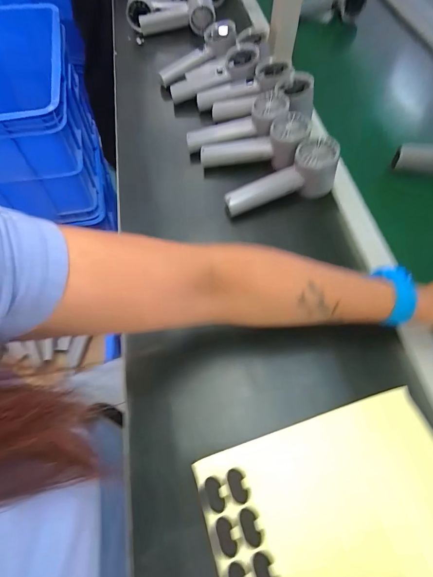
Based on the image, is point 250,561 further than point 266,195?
No

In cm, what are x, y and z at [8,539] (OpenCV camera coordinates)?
(-10.1, 12.2, 15.5)

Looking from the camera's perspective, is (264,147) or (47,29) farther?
(47,29)

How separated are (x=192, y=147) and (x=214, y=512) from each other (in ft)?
1.54

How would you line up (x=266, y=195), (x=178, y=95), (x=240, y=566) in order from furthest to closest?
1. (x=178, y=95)
2. (x=266, y=195)
3. (x=240, y=566)

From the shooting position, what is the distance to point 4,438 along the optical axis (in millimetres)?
149

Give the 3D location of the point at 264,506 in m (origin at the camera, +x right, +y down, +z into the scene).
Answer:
(0.043, 0.195, 0.284)

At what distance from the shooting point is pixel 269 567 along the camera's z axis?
0.27 meters

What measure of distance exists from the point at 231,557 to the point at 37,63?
4.263 ft

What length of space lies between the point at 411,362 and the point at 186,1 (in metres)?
0.82

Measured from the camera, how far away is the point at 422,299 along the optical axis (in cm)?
30.1

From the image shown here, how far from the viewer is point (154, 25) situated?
68.3 centimetres

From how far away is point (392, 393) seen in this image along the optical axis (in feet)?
1.04

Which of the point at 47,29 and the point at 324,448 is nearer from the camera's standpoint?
the point at 324,448

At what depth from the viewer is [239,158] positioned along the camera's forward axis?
0.48 meters

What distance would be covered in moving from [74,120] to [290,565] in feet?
3.37

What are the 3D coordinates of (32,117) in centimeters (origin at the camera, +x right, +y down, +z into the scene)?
(-38.9, -36.1, 67.5)

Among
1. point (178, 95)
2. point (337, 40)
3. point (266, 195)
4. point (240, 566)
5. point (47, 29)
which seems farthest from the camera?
point (47, 29)

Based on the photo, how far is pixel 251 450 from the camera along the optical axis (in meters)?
0.30

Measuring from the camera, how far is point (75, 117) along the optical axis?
0.89 meters

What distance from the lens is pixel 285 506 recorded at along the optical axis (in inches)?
11.14

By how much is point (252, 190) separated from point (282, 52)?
1.090ft

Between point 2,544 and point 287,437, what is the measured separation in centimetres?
23.1
